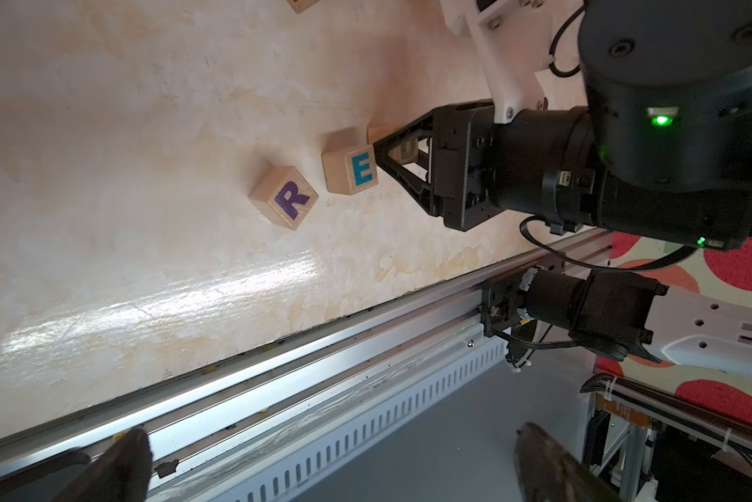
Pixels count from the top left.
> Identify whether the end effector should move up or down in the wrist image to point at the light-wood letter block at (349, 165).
up
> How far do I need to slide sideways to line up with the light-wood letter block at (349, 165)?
right 16 millimeters
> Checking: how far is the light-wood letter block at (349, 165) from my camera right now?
257 millimeters
